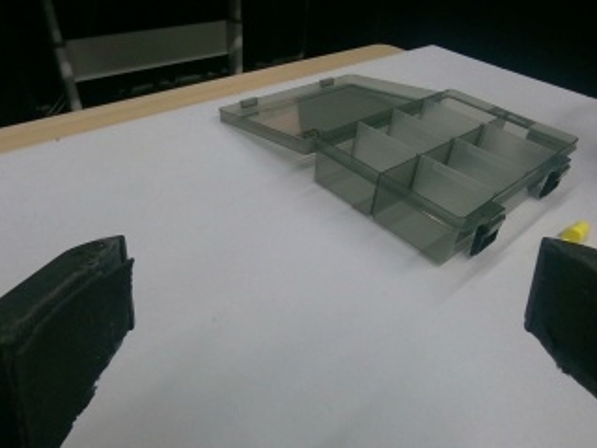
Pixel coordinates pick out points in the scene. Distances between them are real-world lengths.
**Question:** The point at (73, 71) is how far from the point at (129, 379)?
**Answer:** 163.7cm

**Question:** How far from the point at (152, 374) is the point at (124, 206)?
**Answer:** 14.3cm

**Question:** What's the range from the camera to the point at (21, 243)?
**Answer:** 26.3cm

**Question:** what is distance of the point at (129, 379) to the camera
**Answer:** 19.9cm

